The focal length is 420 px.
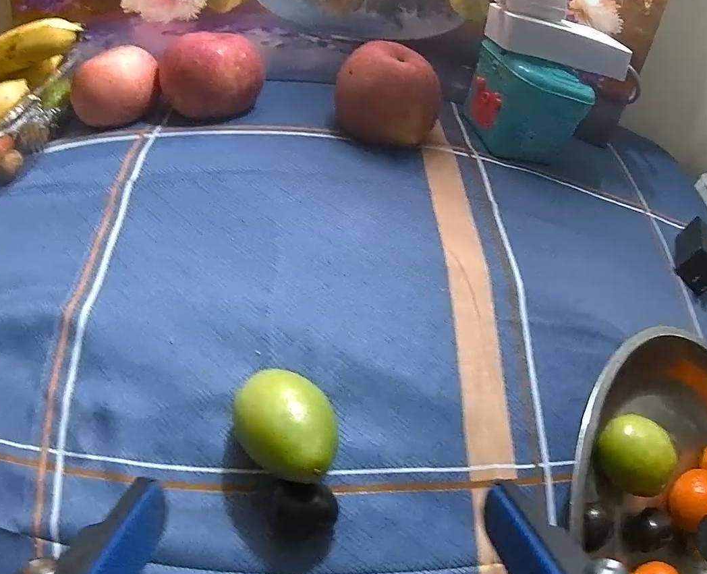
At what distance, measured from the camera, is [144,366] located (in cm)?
17.3

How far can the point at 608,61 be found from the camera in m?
0.25

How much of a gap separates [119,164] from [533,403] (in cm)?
29.4

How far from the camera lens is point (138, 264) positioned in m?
0.20

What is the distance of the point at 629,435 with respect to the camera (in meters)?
0.16

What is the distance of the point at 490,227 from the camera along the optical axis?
256 mm

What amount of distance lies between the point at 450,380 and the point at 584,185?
9.70 inches

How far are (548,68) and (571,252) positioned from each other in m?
0.14

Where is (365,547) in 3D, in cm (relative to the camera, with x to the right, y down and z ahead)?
(0.7, 10.6, 14.6)

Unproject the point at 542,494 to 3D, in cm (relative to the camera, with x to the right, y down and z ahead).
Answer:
(9.6, 9.7, 17.0)

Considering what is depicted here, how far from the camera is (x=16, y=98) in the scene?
20.3 cm

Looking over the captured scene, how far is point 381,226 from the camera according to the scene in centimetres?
23.8

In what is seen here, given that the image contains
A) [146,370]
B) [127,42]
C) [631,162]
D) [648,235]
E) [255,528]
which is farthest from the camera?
[631,162]

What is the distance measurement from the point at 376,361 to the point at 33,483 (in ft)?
0.57

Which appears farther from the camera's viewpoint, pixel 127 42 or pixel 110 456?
pixel 127 42

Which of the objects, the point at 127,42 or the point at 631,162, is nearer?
the point at 127,42

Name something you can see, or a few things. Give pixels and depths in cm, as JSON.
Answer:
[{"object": "teal box", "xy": [523, 97], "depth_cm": 26.4}, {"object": "small dark fruit", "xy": [304, 506], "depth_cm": 13.7}, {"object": "green fruit", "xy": [286, 425], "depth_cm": 13.4}]

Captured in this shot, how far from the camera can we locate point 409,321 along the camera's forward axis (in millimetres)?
206
